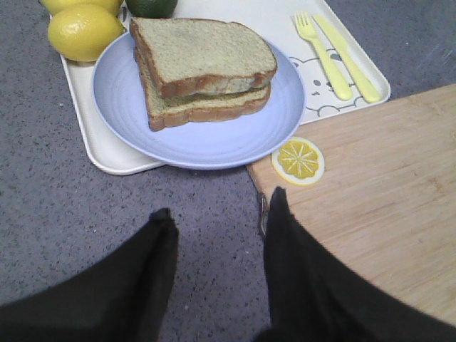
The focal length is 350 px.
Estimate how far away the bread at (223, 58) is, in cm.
37.1
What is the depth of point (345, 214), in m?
0.342
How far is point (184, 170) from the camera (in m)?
0.360
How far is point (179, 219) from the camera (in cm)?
33.0
